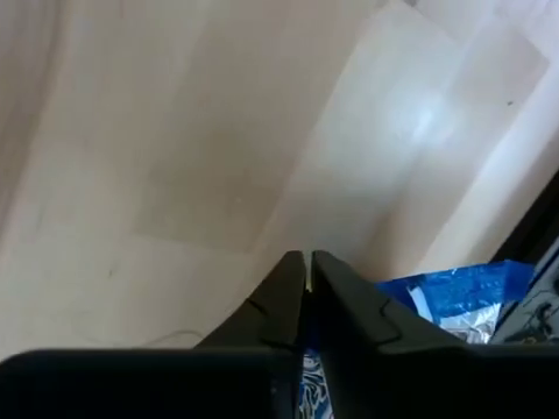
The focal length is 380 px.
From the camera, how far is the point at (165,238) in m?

Approx. 0.125m

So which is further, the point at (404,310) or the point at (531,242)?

The point at (531,242)

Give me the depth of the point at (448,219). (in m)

Approx. 0.179m

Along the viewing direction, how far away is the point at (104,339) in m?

Approx. 0.134m

